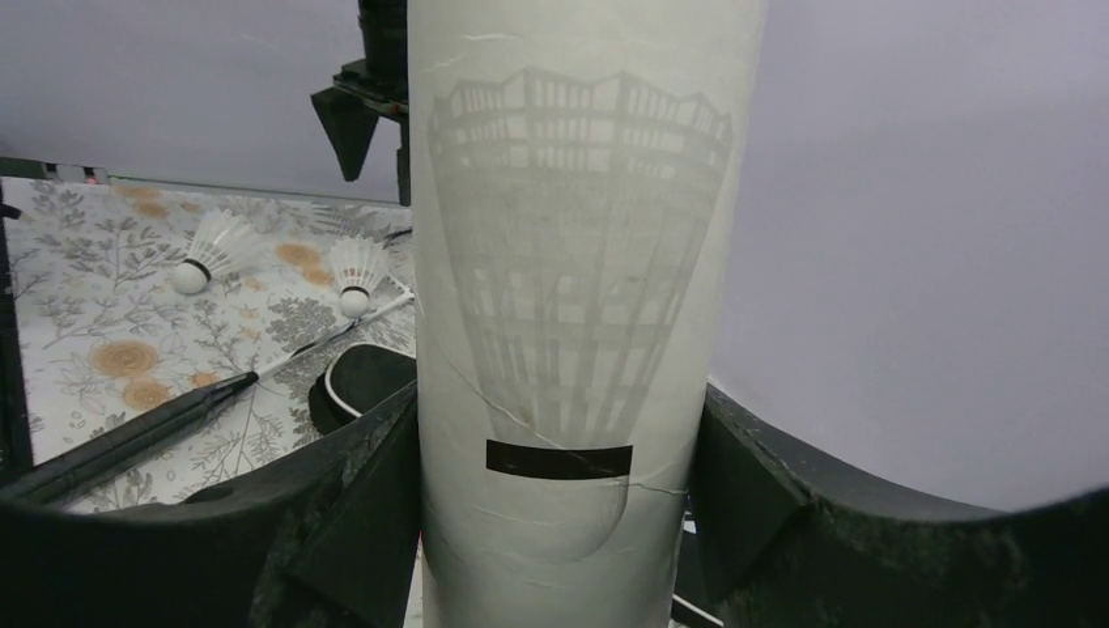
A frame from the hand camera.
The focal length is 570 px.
Suppose a cable pulls the white shuttlecock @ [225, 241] and the white cardboard tube toward the lens at the same speed. Does the white cardboard tube arrive first?

yes

If the gripper drifted off the white cardboard tube and ended up over the white shuttlecock, which way did it drift, right or left?

left

Is it wrong to say the white cardboard tube isn't to the right of the white shuttlecock?

yes

Towing the white shuttlecock and the white cardboard tube away from the lens together, is the white cardboard tube the trailing one?

yes

